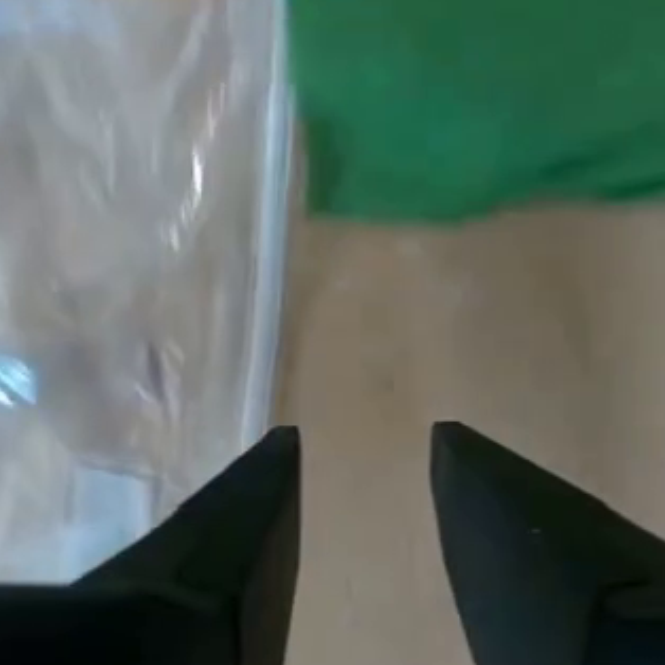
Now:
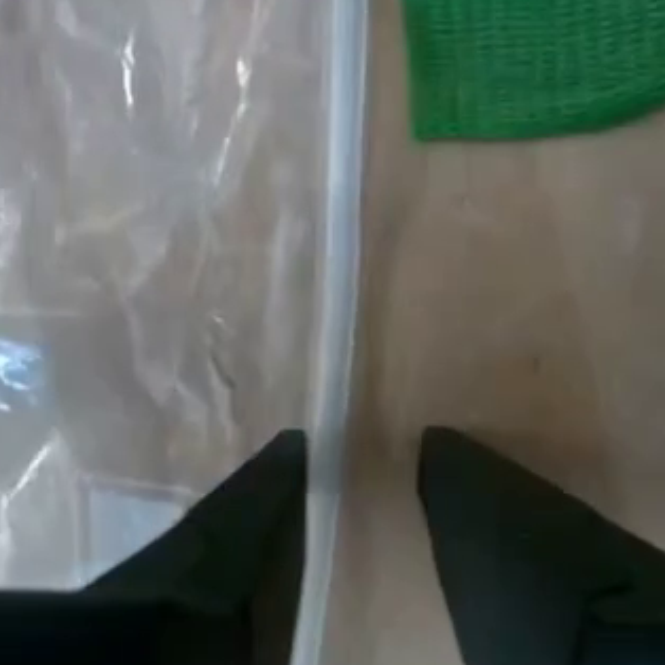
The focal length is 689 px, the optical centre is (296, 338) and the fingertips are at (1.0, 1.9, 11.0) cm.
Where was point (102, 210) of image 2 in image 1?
[81, 258]
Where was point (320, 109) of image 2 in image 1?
[255, 201]
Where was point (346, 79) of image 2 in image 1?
[274, 181]
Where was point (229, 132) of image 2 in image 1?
[184, 210]
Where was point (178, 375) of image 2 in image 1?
[141, 384]
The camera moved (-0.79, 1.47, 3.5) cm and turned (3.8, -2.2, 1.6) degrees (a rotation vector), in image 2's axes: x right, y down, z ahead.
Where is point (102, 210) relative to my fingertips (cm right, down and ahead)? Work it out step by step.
Same point in image 1: (81, 258)
Lens distortion: small
With the camera's turn undone = (81, 258) rotated by (-3.8, 2.2, -1.6) degrees = (109, 310)
Disparity in y = 310 - 210 = 100 px
Pixels from centre = 310 - 338 = -28 px
Depth = (focal length * move down - pixels from centre * move ahead) / disparity = (689 * 1.47 - (-28) * 3.5) / 100 = (1012.83 - (-98)) / 100 = 1110.83 / 100 = 11.1 cm
Right of the camera = (x - centre x) * depth / focal length = (102 - 296) * 11.1 / 689 = -3.1 cm
Down from the camera = (y - centre y) * depth / focal length = (210 - 338) * 11.1 / 689 = -2.1 cm
From the fingertips = (right, down, depth) - fingertips = (-3.1, -2.1, 11.1) - (1.0, 1.9, 11.0) = (-4.1, -4.0, 0.1) cm
Would the fingertips close on that exact spot? no
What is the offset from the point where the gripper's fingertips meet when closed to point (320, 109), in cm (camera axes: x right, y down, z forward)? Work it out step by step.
Same point in image 1: (255, 201)
Lens distortion: small
With the camera's turn undone = (255, 201) rotated by (-3.8, 2.2, -1.6) degrees = (279, 249)
Disparity in y = 249 - 109 = 140 px
Pixels from centre = 249 - 338 = -89 px
Depth = (focal length * move down - pixels from centre * move ahead) / disparity = (689 * 1.47 - (-89) * 3.5) / 140 = (1012.83 - (-311.5)) / 140 = 1324.33 / 140 = 9.5 cm
Right of the camera = (x - centre x) * depth / focal length = (320 - 296) * 9.5 / 689 = 0.3 cm
Down from the camera = (y - centre y) * depth / focal length = (109 - 338) * 9.5 / 689 = -3.2 cm
From the fingertips = (right, down, depth) - fingertips = (0.3, -3.2, 9.5) - (1.0, 1.9, 11.0) = (-0.7, -5.1, -1.5) cm
Would the fingertips close on that exact spot? no
